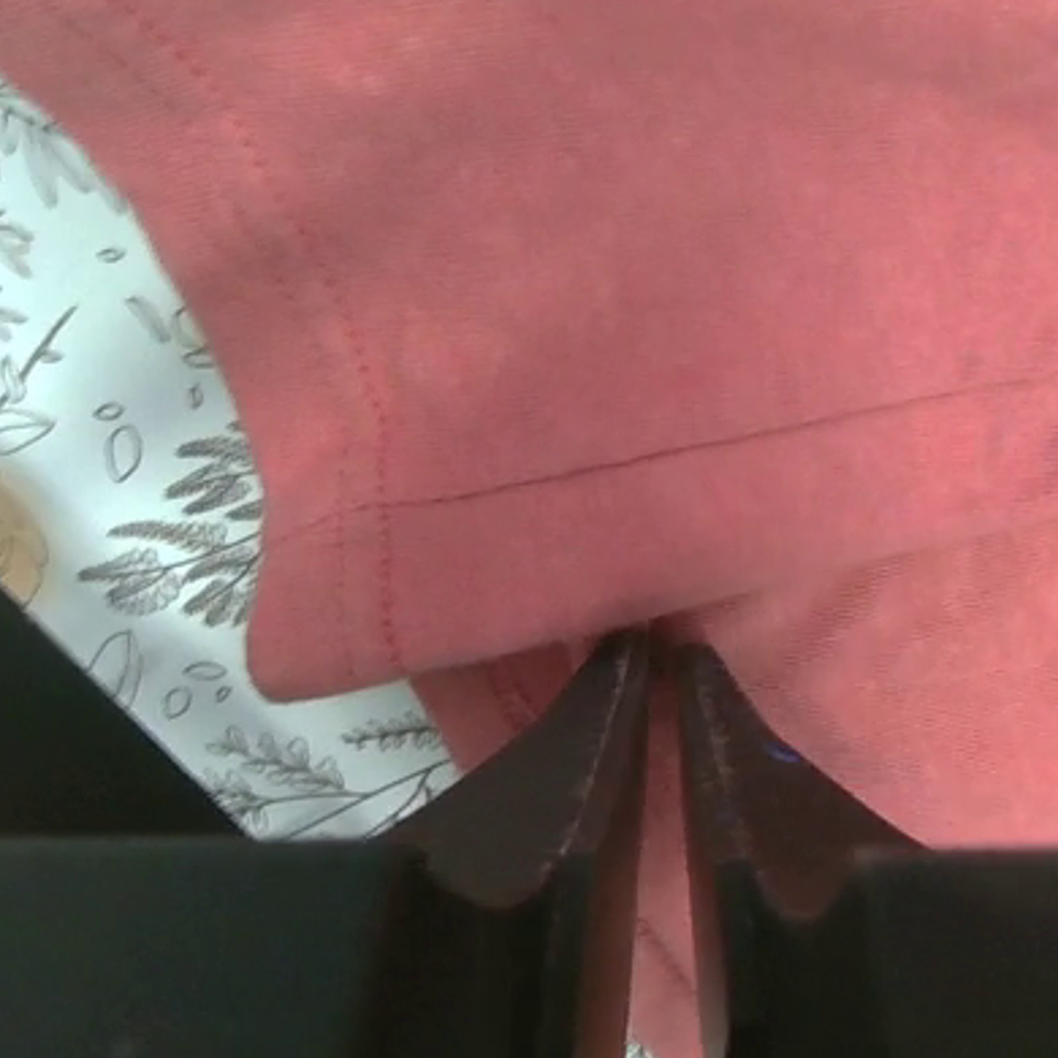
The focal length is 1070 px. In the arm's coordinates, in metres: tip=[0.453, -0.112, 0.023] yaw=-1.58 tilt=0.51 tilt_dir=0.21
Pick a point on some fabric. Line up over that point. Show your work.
Fabric: pixel (991, 299)
Going straight down, the gripper lands at: (666, 640)
Gap right in the picture ≈ 0.040 m
Gap up in the picture ≈ 0.051 m
Picture right, in the arm's axes = (cos(yaw), sin(yaw)) = (cos(-1.58), sin(-1.58)) = (-0.009, -1.000)
Picture up, in the arm's axes = (-sin(yaw), cos(yaw)) = (1.000, -0.009)
Move = gap right * picture right + gap up * picture up = 0.040 * (-0.009, -1.000) + 0.051 * (1.000, -0.009) = (0.051, -0.040) m
Goal = tip + move = (0.453, -0.112) + (0.051, -0.040) = (0.504, -0.152) m
Length of the move = sqrt(0.051^2 + (-0.040)^2) = 0.065 m
Lined up before moving (within 0.02 m)? 0.065 >= 0.02, so no
